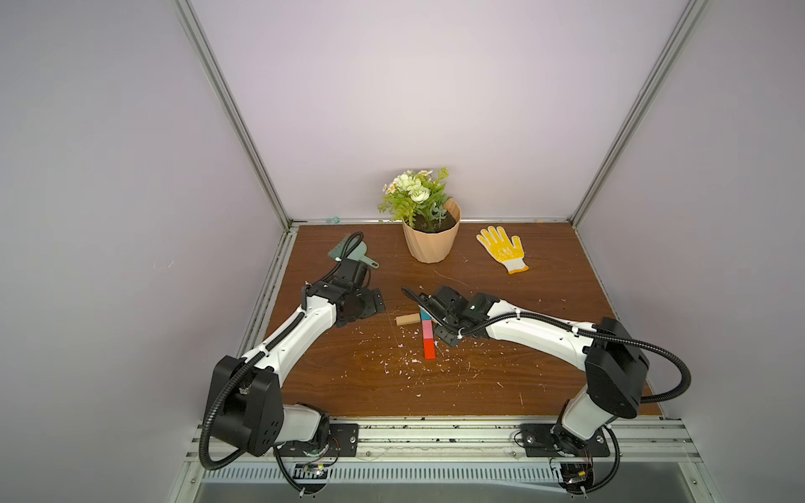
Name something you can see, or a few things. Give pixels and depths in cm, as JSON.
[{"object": "left natural wooden block", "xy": [400, 320], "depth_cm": 94.5}, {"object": "yellow work glove", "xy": [511, 253], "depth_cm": 112.2}, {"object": "artificial green white plant", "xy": [423, 203], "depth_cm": 87.5}]
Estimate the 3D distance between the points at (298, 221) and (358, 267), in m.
0.702
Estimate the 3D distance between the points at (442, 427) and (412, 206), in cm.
59.2
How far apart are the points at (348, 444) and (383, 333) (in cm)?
30.0
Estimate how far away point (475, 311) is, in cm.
59.8
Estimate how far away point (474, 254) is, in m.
1.133
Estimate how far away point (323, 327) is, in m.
0.567
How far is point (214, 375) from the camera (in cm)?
43.1
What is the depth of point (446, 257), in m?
1.117
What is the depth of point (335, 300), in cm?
59.1
